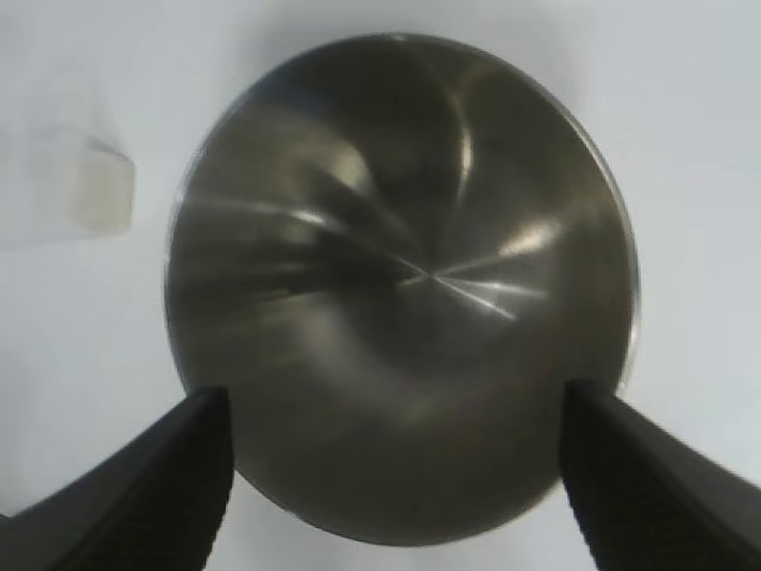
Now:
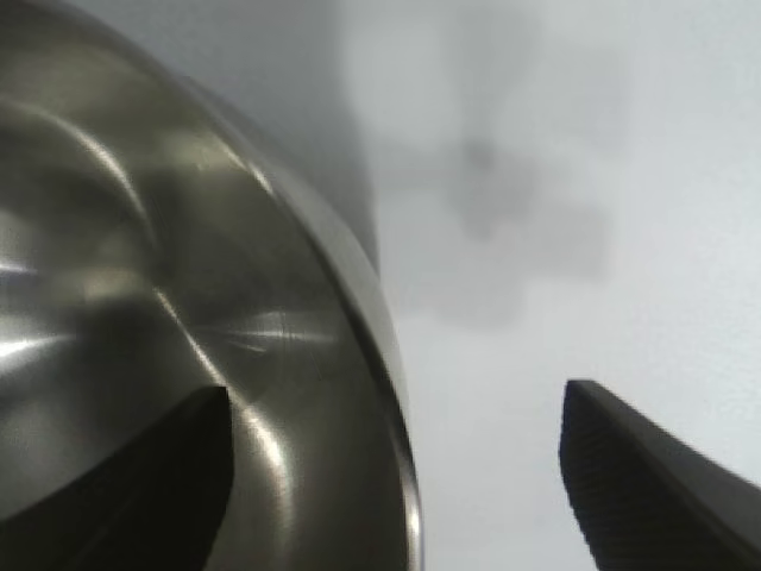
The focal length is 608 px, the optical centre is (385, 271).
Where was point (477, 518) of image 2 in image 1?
hidden
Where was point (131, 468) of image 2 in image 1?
on the gripper
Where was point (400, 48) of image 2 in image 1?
[602, 98]
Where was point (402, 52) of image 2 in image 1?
[604, 101]
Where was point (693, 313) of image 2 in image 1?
out of view
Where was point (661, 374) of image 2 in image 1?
out of view
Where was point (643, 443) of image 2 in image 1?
on the gripper
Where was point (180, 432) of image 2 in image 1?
on the gripper
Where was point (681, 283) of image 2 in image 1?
out of view
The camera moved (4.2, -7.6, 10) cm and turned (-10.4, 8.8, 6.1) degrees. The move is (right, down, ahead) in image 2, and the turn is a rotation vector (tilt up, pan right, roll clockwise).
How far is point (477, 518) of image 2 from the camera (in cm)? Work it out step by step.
Match in image 1: hidden, so can't triangulate
Estimated depth ≈ 21.0 cm
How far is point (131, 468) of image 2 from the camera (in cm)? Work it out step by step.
Match in image 1: it moves with the camera, so can't triangulate
Estimated depth ≈ 8.8 cm
